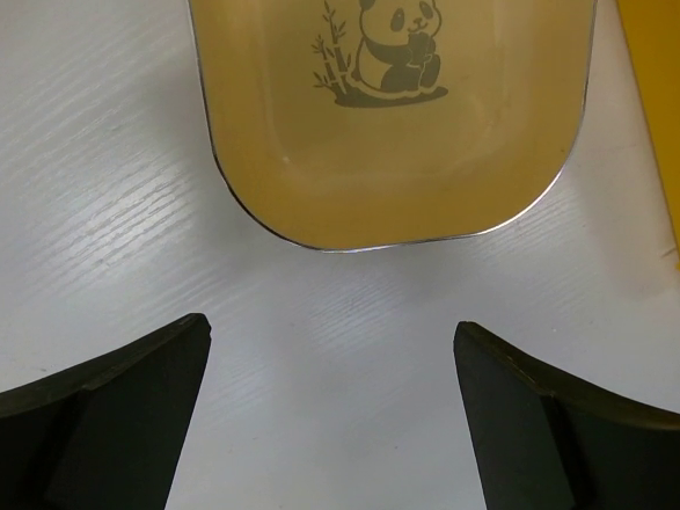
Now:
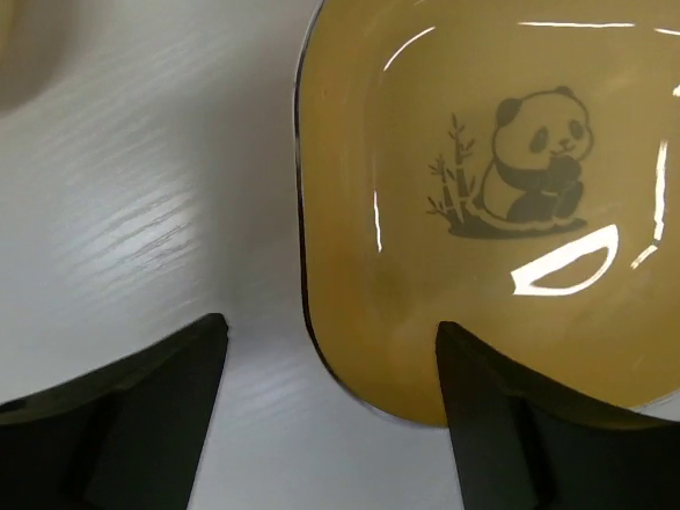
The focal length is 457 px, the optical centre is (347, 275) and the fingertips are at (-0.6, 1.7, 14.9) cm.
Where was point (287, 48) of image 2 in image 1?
out of view
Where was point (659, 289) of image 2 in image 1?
[511, 140]
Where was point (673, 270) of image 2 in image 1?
[519, 123]
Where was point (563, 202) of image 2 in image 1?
[425, 73]
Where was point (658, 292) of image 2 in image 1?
[510, 143]
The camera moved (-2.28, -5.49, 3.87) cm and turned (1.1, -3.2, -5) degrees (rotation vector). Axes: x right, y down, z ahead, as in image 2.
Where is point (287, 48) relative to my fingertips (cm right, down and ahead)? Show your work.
Match in image 1: out of view, so can't triangulate
Estimated depth ≈ 13.1 cm
Right of the camera = (x − centre x) × depth / focal length = (287 − 347) × 13.1 / 457 = -1.7 cm
Down from the camera = (y − centre y) × depth / focal length = (48 − 275) × 13.1 / 457 = -6.5 cm
Offset = (right, down, depth) − fingertips = (-1.7, -6.5, 13.1) − (-0.6, 1.7, 14.9) = (-1.1, -8.2, -1.8) cm
Is that point where the fingertips would close? no
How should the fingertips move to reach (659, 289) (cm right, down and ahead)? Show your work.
Match in image 1: (511, 140)
Lens distortion: small
Corrected for the turn = (511, 140) rotated by (-1.1, 3.2, 5) degrees = (551, 163)
Parallax in y = 163 − 289 = -126 px
Pixels from centre = 163 − 275 = -112 px
Depth = (focal length × move down − pixels from centre × move ahead) / parallax = (457 × (-5.49) − (-112) × 3.87) / (-126) = (-2508.93 − (-433.44)) / (-126) = -2075.49 / (-126) = 16.5 cm
Right of the camera = (x − centre x) × depth / focal length = (659 − 347) × 16.5 / 457 = 11.3 cm
Down from the camera = (y − centre y) × depth / focal length = (289 − 275) × 16.5 / 457 = 0.5 cm
Offset = (right, down, depth) − fingertips = (11.3, 0.5, 16.5) − (-0.6, 1.7, 14.9) = (11.9, -1.2, 1.6) cm
Is that point where the fingertips would close? no
